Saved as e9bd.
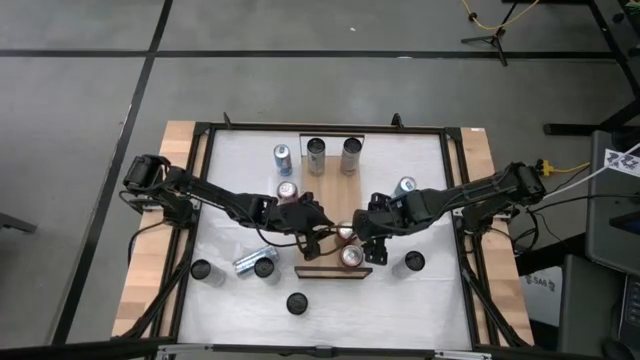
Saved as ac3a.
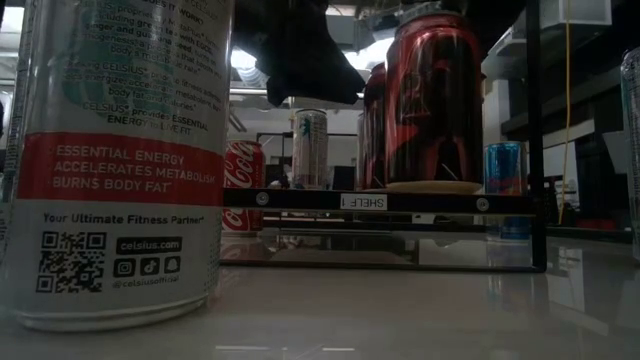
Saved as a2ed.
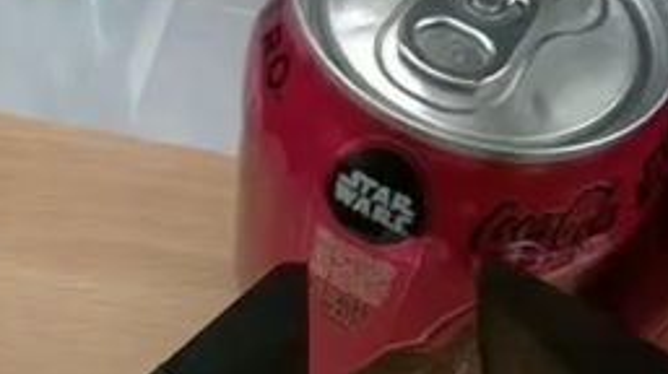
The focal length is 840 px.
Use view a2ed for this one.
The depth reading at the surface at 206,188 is 24 centimetres.
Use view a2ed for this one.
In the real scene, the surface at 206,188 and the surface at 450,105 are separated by 14 centimetres, point to point.
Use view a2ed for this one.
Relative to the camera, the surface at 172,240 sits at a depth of 23 centimetres.
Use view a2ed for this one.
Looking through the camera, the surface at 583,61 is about 11 centimetres away.
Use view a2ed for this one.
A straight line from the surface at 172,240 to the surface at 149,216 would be 1 centimetre long.
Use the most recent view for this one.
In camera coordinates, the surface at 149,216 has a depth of 23 centimetres.
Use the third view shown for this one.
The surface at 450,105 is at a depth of 10 centimetres.
